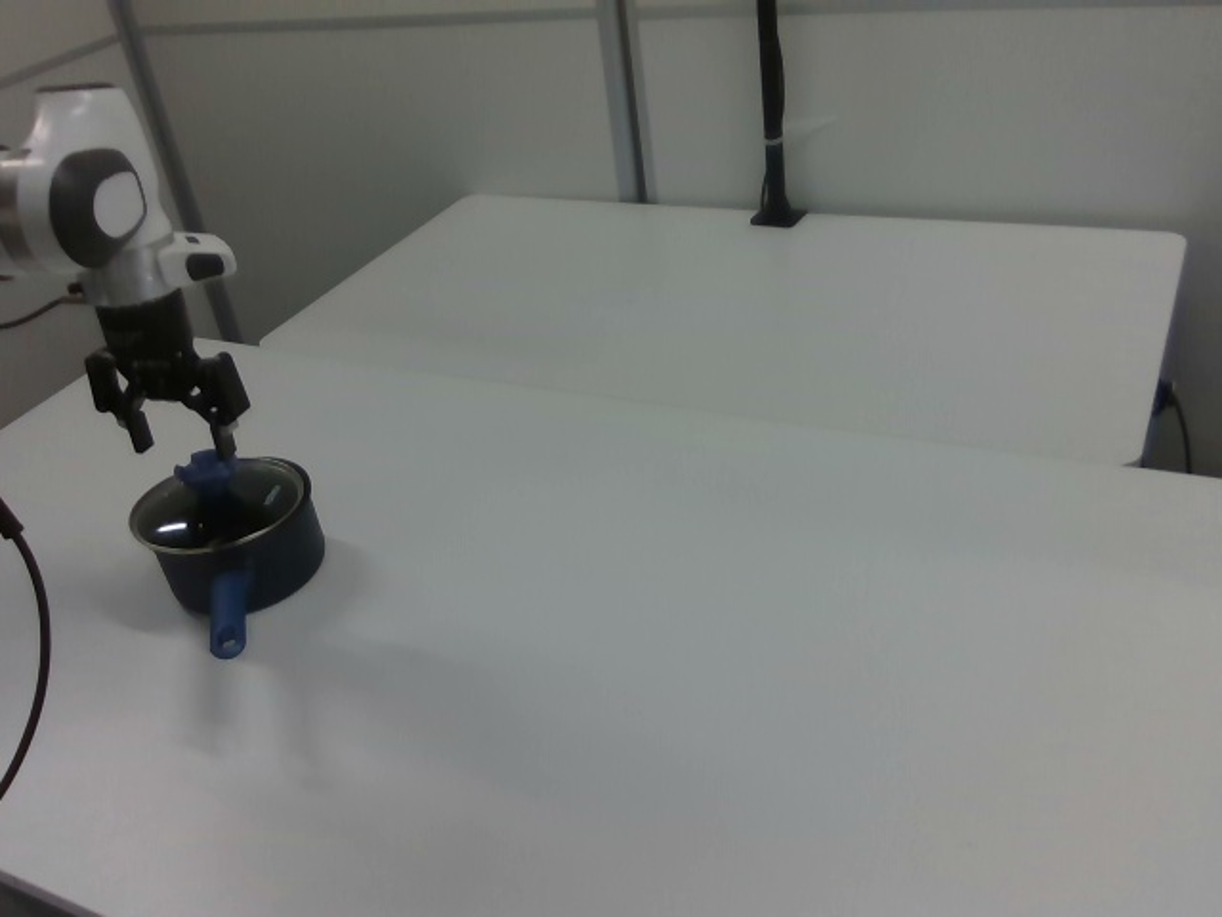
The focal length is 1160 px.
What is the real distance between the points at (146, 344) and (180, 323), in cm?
3.6
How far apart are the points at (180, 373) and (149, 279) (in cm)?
9.8
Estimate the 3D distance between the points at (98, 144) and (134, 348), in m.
0.188
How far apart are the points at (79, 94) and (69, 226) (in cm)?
12.6
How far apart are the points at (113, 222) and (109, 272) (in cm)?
9.1
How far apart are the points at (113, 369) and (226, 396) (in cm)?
12.2
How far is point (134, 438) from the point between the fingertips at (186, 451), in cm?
5.0
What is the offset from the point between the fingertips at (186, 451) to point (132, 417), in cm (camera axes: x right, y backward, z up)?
-4.8, 1.1, 3.3
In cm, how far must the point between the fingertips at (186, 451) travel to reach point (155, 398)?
6.5
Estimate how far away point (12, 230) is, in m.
0.879
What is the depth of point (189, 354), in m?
1.068
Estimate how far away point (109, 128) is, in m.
0.943
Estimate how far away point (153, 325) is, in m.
1.032
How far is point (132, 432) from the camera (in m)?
1.123
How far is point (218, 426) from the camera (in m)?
1.095
